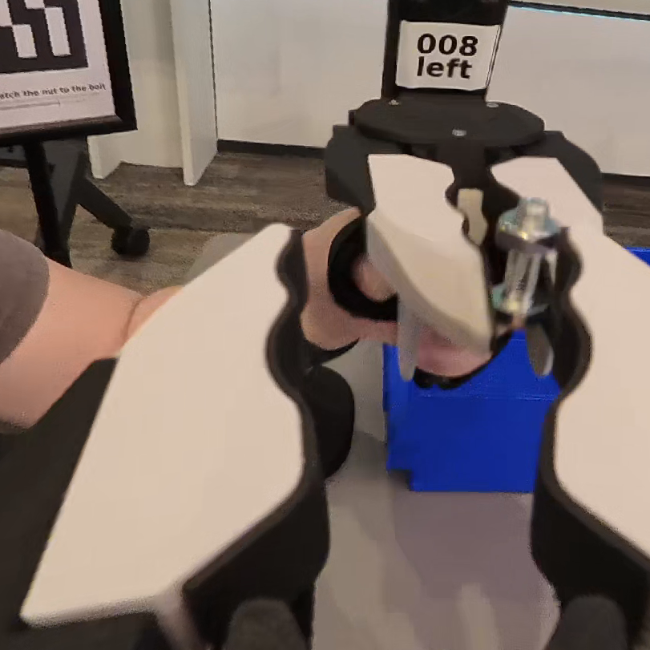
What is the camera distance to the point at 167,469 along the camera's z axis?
0.267 feet

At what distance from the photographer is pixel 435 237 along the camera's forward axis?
0.539 feet

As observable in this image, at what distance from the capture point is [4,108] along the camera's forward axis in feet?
2.825

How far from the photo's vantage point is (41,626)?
0.225 ft

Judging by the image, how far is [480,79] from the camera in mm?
252

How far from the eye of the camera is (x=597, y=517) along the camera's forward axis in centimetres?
6.8

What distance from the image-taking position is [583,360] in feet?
0.290

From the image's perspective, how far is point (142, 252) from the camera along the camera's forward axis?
222.0 centimetres

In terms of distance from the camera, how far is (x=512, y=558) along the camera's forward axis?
1.379 feet
